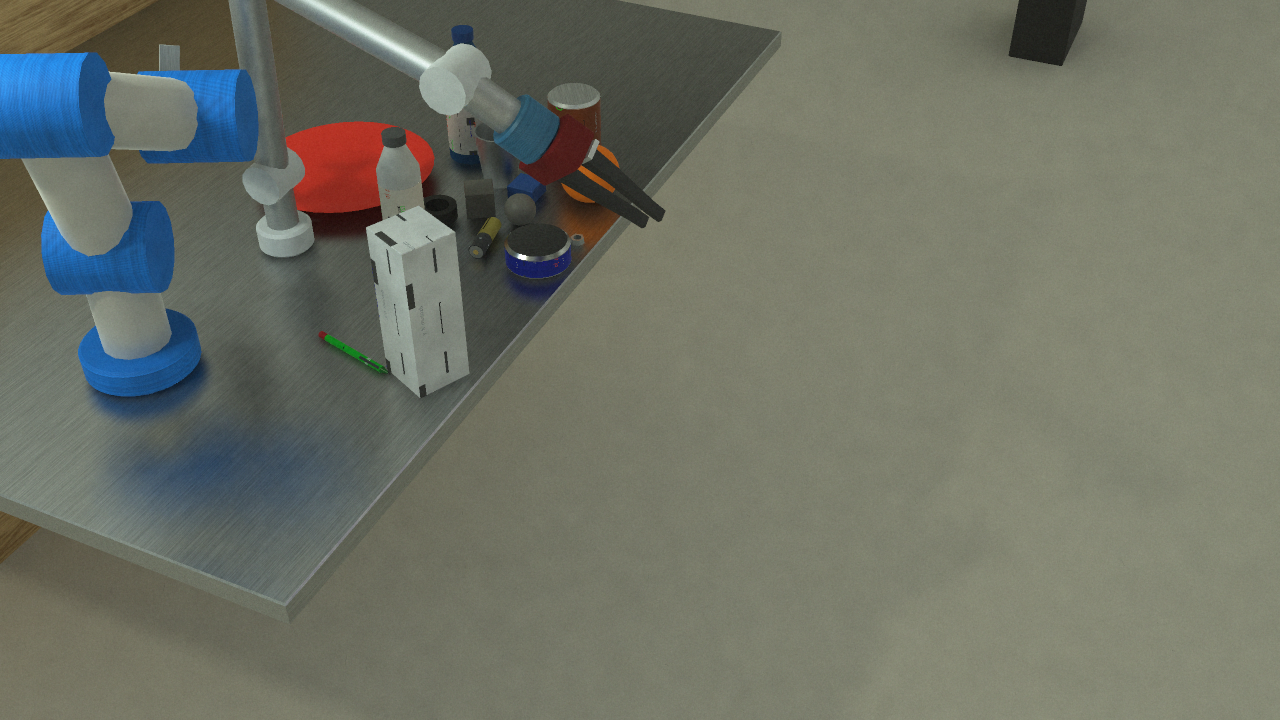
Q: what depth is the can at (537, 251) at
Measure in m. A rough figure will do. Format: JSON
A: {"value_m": 1.7}
